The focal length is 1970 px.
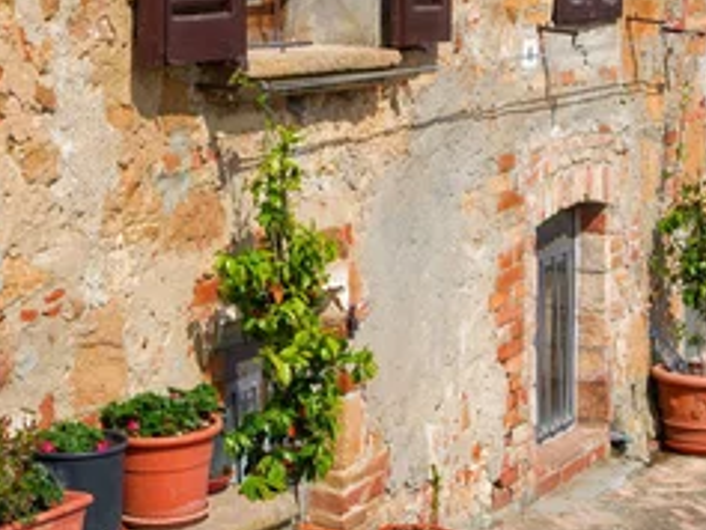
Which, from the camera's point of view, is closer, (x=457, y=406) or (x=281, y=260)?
(x=281, y=260)

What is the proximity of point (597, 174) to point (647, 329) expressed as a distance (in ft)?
3.98

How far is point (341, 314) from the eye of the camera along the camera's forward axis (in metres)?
6.97

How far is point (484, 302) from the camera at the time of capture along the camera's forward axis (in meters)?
8.22

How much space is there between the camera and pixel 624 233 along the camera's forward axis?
32.1ft

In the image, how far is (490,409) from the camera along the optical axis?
834cm

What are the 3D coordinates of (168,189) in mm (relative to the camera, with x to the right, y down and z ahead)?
(-566, -233, 6006)

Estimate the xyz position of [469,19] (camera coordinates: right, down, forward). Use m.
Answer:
(0.47, -0.99, 7.95)

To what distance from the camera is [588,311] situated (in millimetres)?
9642

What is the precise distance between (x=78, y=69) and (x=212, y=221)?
91cm

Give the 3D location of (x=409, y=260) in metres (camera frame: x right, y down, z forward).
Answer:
(0.21, -0.02, 7.55)

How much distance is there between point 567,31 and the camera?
28.9 feet

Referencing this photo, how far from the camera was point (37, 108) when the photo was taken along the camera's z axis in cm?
537

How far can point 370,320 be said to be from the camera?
7.28 m

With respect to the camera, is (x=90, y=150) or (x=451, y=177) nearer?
(x=90, y=150)

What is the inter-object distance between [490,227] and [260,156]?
198cm

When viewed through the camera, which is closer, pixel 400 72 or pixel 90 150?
pixel 90 150

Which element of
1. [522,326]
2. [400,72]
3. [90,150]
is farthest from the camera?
[522,326]

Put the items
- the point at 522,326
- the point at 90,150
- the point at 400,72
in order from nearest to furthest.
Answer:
the point at 90,150 < the point at 400,72 < the point at 522,326

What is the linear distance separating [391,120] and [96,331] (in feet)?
6.44

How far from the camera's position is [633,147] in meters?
9.88

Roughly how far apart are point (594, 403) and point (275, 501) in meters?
3.94

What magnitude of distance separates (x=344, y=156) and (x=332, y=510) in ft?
4.17
